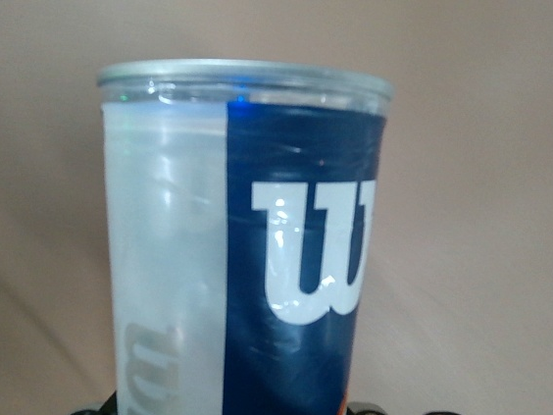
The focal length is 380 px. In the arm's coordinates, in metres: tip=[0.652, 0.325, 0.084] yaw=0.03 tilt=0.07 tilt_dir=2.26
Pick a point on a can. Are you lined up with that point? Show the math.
Can: pixel (241, 162)
Spot straight below the gripper: (226, 375)
Offset right in the image ≈ 0.012 m
Offset up in the image ≈ 0.082 m
Image right, in the arm's axes = (cos(yaw), sin(yaw)) = (cos(0.03), sin(0.03)) = (1.000, 0.030)
Image up, in the arm's axes = (-sin(yaw), cos(yaw)) = (-0.030, 1.000)
Move = offset right · image right + offset up · image up = 0.012 · (1.000, 0.030) + 0.082 · (-0.030, 1.000) = (0.010, 0.082) m
Target = tip + move = (0.652, 0.325) + (0.010, 0.082) = (0.662, 0.407) m
Length of the move = √(0.010² + 0.082²) = 0.083 m
Lined up (within 0.02 m)? 0.083 ≥ 0.02, so no
